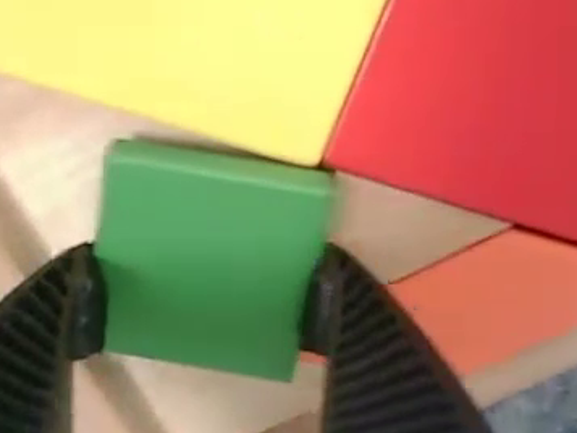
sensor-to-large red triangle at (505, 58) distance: 12.1 centimeters
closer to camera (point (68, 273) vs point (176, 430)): point (68, 273)
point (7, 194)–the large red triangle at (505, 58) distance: 8.5 centimeters
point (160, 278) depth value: 11.8 centimeters
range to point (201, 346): 12.5 centimeters
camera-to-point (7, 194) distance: 12.1 centimeters
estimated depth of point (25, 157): 11.9 centimeters
